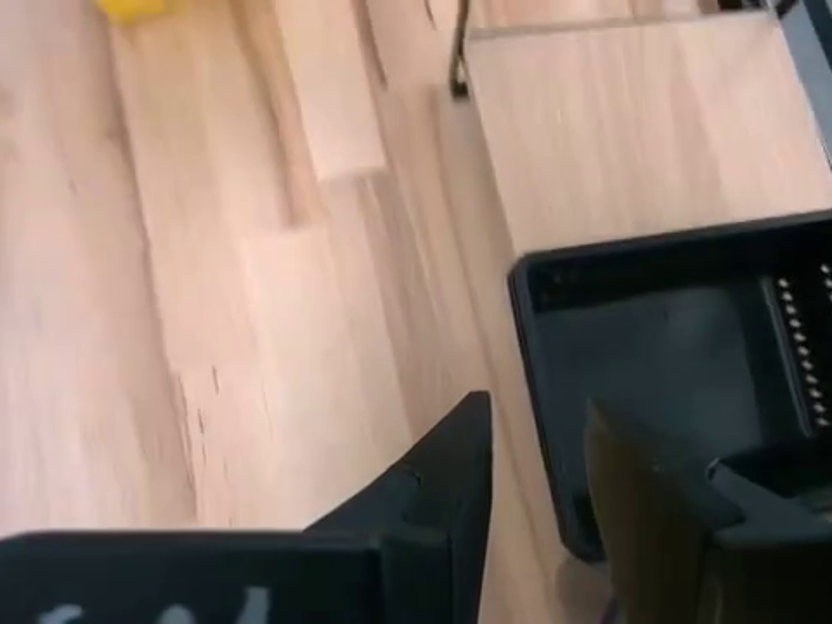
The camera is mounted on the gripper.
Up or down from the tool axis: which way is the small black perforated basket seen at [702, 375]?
It's down.
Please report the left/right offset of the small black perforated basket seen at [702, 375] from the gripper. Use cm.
Around 10.1 cm right.
